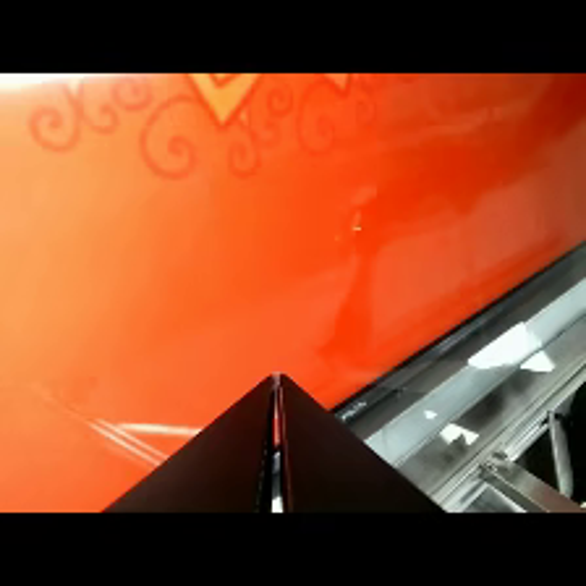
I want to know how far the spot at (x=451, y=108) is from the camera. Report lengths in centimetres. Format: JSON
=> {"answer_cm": 56.7}
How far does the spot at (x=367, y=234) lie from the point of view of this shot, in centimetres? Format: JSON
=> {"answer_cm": 51.7}
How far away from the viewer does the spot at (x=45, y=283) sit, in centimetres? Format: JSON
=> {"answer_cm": 35.6}
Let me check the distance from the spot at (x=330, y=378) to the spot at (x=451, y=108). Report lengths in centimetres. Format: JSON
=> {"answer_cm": 26.9}
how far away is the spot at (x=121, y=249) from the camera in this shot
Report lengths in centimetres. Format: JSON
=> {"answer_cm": 38.4}
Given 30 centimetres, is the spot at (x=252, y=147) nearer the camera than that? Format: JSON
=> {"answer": false}
